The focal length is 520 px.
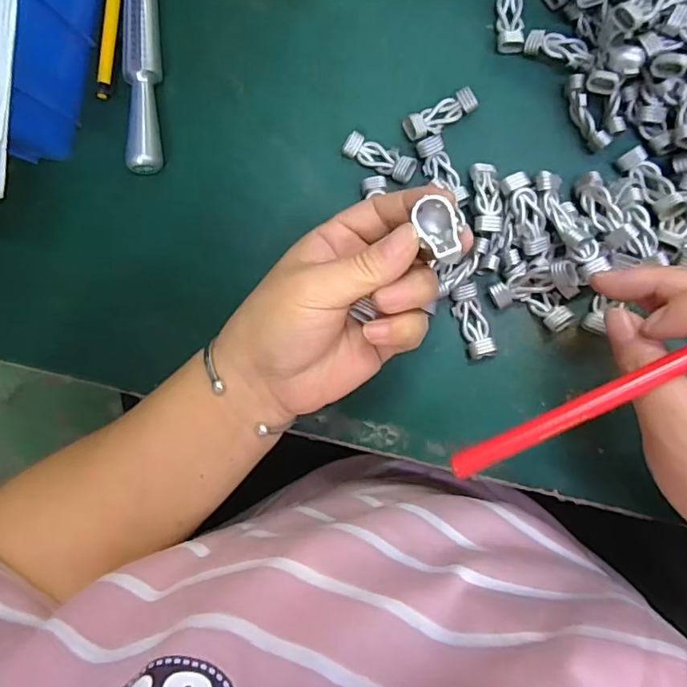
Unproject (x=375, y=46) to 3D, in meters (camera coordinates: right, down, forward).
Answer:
(0.020, -0.186, 0.303)

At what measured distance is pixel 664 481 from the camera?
0.234m

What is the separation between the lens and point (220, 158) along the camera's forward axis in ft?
1.039

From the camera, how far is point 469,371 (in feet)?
1.029

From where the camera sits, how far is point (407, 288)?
23.5cm

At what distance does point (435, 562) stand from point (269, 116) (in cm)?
26.9

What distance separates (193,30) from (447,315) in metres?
0.247

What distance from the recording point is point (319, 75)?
0.308 metres

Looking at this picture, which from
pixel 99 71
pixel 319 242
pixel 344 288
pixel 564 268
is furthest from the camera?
pixel 99 71

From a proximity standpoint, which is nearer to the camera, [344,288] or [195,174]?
[344,288]

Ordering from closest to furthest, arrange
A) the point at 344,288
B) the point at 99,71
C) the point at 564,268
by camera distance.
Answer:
the point at 344,288 < the point at 564,268 < the point at 99,71

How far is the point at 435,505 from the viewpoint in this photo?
0.332 m

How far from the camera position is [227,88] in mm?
315

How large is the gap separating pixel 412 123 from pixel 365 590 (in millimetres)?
243

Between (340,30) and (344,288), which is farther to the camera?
(340,30)

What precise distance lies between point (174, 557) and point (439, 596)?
0.397 ft

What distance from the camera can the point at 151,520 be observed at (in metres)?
0.257

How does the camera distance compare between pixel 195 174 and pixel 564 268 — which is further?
pixel 195 174

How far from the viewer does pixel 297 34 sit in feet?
1.008

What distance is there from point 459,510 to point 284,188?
223 mm

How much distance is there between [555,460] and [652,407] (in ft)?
0.332

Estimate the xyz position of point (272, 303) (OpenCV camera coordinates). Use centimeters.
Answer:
(-3.3, -1.9, 23.2)

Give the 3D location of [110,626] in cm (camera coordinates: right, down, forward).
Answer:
(-9.0, 10.6, 20.8)
